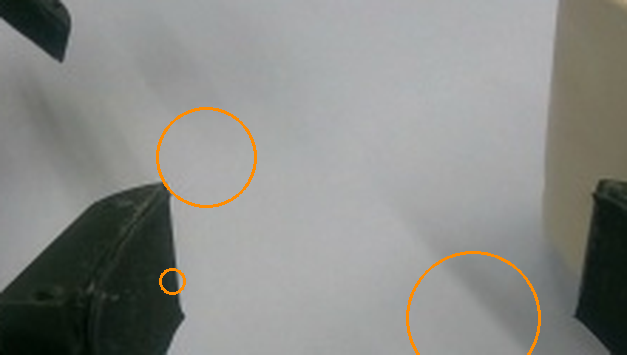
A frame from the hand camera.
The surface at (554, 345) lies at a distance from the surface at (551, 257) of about 3 centimeters.
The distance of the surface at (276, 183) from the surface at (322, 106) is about 5 centimeters.
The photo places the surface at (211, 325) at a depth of 22 centimeters.
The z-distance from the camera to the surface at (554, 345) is 19 centimeters.
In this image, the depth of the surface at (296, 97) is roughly 30 centimeters.
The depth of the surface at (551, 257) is 21 centimeters.
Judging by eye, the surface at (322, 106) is 29 centimeters from the camera.
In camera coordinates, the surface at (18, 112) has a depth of 35 centimeters.
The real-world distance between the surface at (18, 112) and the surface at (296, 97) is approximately 16 centimeters.
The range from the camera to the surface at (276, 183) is 27 centimeters.
